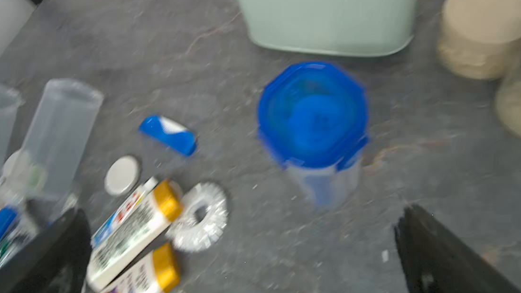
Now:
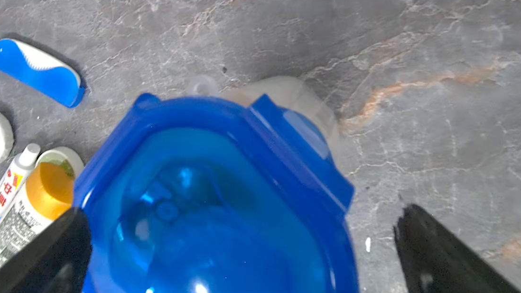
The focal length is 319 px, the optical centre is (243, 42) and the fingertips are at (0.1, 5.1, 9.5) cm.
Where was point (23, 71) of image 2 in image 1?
[160, 134]
